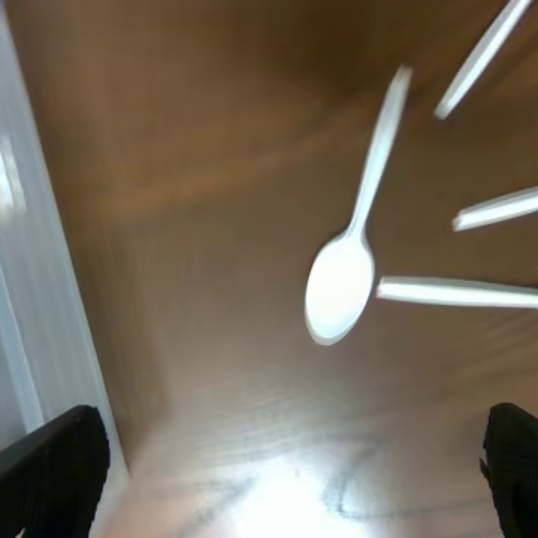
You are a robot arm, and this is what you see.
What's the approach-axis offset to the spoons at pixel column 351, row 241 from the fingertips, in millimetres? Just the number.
206
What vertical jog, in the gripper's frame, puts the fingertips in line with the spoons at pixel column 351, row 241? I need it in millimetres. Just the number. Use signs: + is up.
-38
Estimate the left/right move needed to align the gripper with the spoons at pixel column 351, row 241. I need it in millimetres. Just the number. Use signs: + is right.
38
